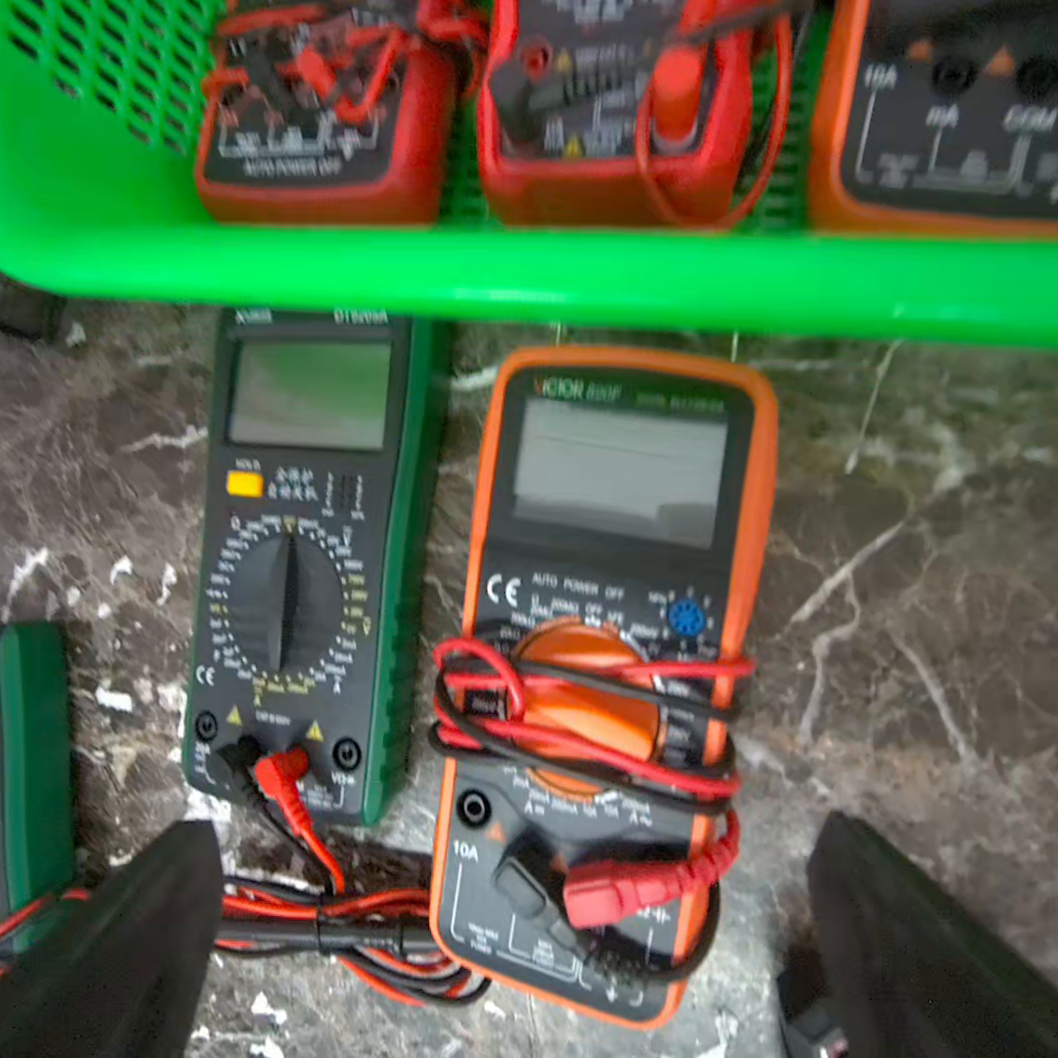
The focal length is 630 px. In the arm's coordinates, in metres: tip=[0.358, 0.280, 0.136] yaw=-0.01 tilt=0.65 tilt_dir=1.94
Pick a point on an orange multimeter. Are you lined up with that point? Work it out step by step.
Orange multimeter: at (585, 841)
Where the gripper would land if it went straight down: (587, 752)
Offset right in the image ~ -0.003 m
Offset up in the image ~ -0.025 m
Image right, in the arm's axes = (cos(yaw), sin(yaw)) = (cos(-0.01), sin(-0.01)) = (1.000, -0.010)
Image up, in the arm's axes = (-sin(yaw), cos(yaw)) = (0.010, 1.000)
Move = offset right * image right + offset up * image up = -0.003 * (1.000, -0.010) + (-0.025) * (0.010, 1.000) = (-0.003, -0.025) m
Target = tip + move = (0.358, 0.280) + (-0.003, -0.025) = (0.355, 0.255) m
Distance to move = sqrt((-0.003)**2 + (-0.025)**2) = 0.025 m
Lined up (within 0.02 m)? 0.025 >= 0.02, so no
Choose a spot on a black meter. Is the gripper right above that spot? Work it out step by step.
Black meter: at (329, 386)
Where the gripper would land if it went straight down: (587, 752)
Offset right in the image ~ -0.092 m
Offset up in the image ~ 0.102 m
Image right, in the arm's axes = (cos(yaw), sin(yaw)) = (cos(-0.01), sin(-0.01)) = (1.000, -0.010)
Image up, in the arm's axes = (-sin(yaw), cos(yaw)) = (0.010, 1.000)
Move = offset right * image right + offset up * image up = -0.092 * (1.000, -0.010) + 0.102 * (0.010, 1.000) = (-0.091, 0.103) m
Target = tip + move = (0.358, 0.280) + (-0.091, 0.103) = (0.267, 0.383) m
Distance to move = sqrt((-0.091)**2 + 0.103**2) = 0.137 m
Lined up (within 0.02 m)? 0.137 >= 0.02, so no
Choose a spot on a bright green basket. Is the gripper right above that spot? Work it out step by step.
Bright green basket: at (36, 16)
Where the gripper would land if it went straight down: (587, 752)
Offset right in the image ~ -0.153 m
Offset up in the image ~ 0.190 m
Image right, in the arm's axes = (cos(yaw), sin(yaw)) = (cos(-0.01), sin(-0.01)) = (1.000, -0.010)
Image up, in the arm's axes = (-sin(yaw), cos(yaw)) = (0.010, 1.000)
Move = offset right * image right + offset up * image up = -0.153 * (1.000, -0.010) + 0.190 * (0.010, 1.000) = (-0.151, 0.192) m
Target = tip + move = (0.358, 0.280) + (-0.151, 0.192) = (0.207, 0.472) m
Distance to move = sqrt((-0.151)**2 + 0.192**2) = 0.244 m
Lined up (within 0.02 m)? 0.244 >= 0.02, so no
